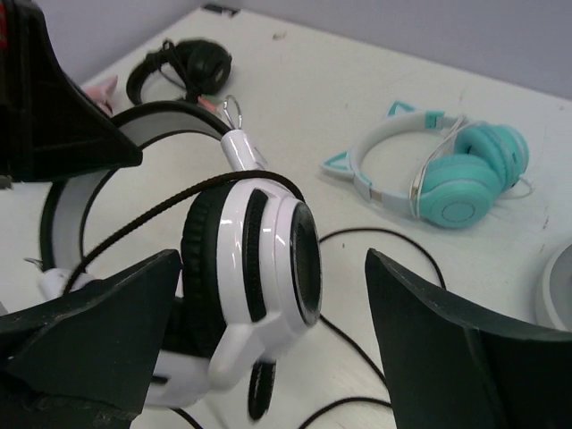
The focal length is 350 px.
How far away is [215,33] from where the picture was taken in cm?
75.1

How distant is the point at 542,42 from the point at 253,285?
1.833 ft

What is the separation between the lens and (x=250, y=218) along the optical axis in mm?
164

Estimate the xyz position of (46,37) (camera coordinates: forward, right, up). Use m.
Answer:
(0.184, -0.128, 0.097)

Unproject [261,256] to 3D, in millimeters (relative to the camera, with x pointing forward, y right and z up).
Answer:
(160, -11, -17)

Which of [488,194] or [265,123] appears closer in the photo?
[488,194]

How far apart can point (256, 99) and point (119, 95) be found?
0.278 meters

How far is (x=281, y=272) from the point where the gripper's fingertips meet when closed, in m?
0.013

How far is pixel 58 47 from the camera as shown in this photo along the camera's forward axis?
0.669 m

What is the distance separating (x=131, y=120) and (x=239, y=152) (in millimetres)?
103

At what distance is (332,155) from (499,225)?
0.231 meters

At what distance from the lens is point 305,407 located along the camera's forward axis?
12.91 inches

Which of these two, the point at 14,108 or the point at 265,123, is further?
the point at 265,123

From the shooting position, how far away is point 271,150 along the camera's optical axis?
1.727 ft

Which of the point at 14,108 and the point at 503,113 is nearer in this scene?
the point at 14,108

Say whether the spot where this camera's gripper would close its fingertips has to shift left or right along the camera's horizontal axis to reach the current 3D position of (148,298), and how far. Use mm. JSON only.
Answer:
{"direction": "left", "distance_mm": 40}

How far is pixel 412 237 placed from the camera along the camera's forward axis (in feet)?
1.354

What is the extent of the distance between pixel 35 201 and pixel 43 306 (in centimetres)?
55.9

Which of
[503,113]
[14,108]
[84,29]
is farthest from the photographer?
[84,29]

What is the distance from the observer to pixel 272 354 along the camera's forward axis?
0.175m

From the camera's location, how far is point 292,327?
16.8 cm

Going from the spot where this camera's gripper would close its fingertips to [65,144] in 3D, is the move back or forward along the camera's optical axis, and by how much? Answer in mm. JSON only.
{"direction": "forward", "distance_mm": 74}

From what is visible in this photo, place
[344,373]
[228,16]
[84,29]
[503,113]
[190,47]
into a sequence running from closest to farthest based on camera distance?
[344,373]
[503,113]
[190,47]
[84,29]
[228,16]

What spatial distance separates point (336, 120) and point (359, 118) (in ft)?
0.117

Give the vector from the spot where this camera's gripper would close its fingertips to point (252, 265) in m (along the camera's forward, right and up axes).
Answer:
(0.008, -0.009, -0.004)

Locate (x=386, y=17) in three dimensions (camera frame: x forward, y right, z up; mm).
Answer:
(594, 172, 347)

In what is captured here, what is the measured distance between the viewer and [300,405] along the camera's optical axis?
330 mm
